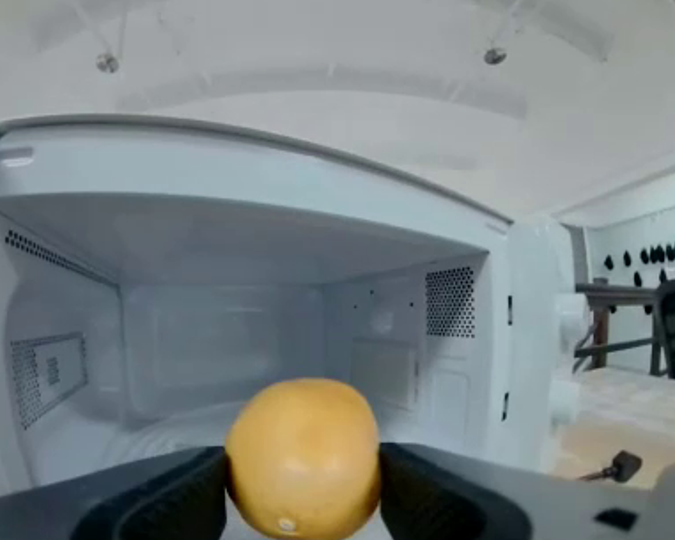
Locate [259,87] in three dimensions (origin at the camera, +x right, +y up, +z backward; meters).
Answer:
(-0.906, 2.352, -3.049)

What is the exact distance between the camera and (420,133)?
4.066 meters

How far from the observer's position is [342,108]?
355.8 cm

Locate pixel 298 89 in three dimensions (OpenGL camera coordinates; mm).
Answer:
(-433, 2338, -3167)

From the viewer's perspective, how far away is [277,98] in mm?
3268

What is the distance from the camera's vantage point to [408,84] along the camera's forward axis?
314.8 cm

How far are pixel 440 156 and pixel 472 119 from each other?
3.210ft

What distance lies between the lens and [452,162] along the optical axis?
15.531 ft

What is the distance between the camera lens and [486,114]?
353.1 cm

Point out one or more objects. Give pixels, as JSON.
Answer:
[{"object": "orange", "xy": [302, 459]}]

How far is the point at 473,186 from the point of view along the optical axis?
5368 millimetres

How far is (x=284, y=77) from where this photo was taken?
9.688 ft

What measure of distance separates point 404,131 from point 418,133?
234 millimetres
